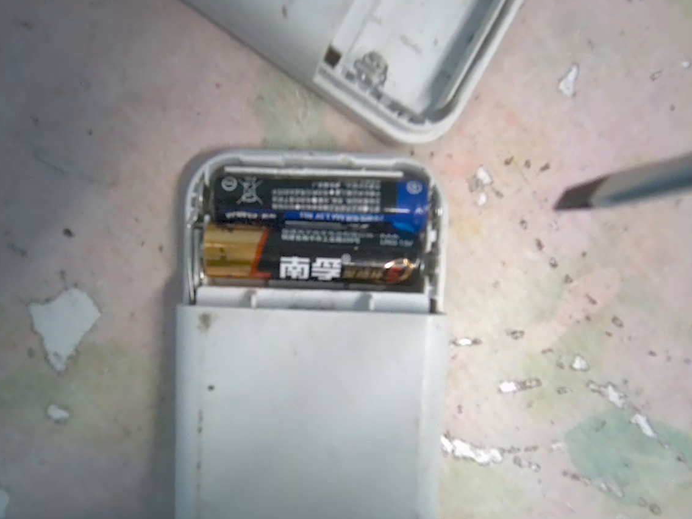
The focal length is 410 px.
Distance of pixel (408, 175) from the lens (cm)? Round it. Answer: Approx. 9 centimeters.
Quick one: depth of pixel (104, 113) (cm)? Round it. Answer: Approx. 9 centimeters.
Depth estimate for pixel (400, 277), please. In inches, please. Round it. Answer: Approx. 3 inches.
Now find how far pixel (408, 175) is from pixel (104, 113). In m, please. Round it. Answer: Approx. 0.07 meters.
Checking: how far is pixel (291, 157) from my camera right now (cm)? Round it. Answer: Approx. 9 centimeters.
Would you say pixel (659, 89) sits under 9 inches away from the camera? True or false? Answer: True.
